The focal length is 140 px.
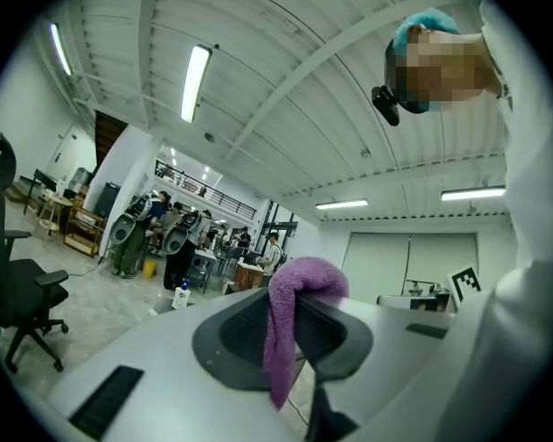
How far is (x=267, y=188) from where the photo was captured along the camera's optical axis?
11.506 ft

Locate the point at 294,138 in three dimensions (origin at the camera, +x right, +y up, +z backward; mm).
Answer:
(267, 1246, -1869)

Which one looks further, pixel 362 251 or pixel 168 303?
pixel 362 251

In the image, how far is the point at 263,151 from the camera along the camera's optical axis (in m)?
2.35

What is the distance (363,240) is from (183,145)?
5191mm

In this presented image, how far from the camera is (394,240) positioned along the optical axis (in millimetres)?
2998

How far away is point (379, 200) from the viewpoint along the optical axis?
2.57 m

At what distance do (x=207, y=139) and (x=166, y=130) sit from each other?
1.38m

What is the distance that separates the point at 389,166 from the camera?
166.5 centimetres

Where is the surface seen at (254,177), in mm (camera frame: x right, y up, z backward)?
(-542, 1082, -3251)

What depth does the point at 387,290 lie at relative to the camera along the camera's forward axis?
2681 millimetres

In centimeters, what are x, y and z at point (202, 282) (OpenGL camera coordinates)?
(-158.2, -133.6, -257.9)

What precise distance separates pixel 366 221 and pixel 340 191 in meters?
1.83

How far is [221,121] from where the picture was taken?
183.3 cm

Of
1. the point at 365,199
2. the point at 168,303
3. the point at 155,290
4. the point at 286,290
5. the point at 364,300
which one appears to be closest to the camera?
the point at 286,290

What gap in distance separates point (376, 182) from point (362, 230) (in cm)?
216.4

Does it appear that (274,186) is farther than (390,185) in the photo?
Yes

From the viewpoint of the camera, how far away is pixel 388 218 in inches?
122.91

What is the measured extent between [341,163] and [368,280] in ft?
10.19

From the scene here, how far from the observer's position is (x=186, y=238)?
6.181 ft

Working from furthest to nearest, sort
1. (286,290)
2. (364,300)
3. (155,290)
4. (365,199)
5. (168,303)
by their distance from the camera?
(364,300) > (365,199) > (155,290) > (168,303) > (286,290)

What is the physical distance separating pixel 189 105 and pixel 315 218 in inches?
175.24
